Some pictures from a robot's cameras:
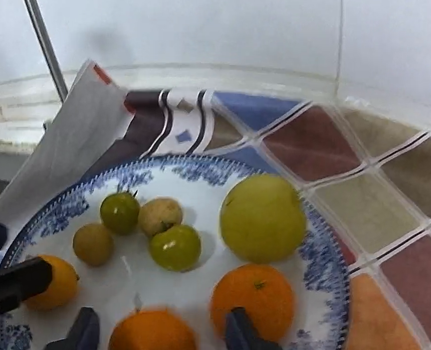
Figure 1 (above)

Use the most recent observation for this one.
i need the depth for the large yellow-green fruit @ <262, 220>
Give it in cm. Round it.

16 centimeters.

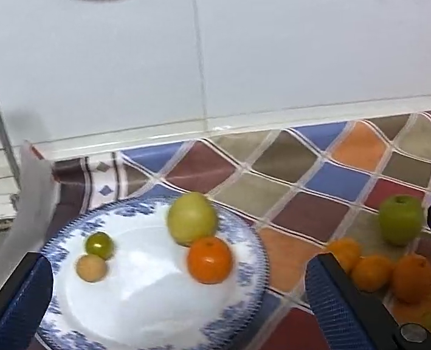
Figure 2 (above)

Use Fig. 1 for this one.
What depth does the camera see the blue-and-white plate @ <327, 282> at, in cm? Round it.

16 centimeters.

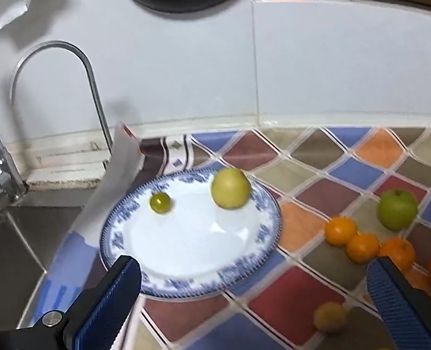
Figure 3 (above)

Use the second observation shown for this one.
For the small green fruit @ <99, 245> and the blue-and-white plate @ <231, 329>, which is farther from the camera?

The small green fruit.

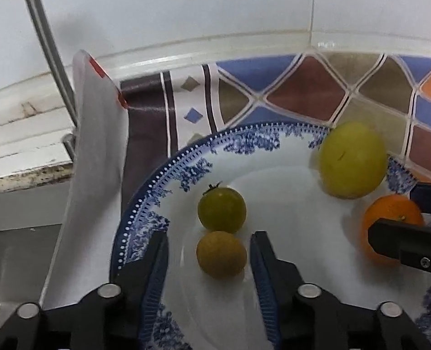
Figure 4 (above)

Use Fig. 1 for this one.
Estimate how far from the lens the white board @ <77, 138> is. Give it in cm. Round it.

25 centimeters.

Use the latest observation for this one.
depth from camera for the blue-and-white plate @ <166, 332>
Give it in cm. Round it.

12 centimeters.

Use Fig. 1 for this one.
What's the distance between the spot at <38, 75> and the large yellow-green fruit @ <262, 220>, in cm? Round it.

37 centimeters.

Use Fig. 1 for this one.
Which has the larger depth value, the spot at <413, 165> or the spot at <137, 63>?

The spot at <137, 63>.

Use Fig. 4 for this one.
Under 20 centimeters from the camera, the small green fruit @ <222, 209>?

Yes.

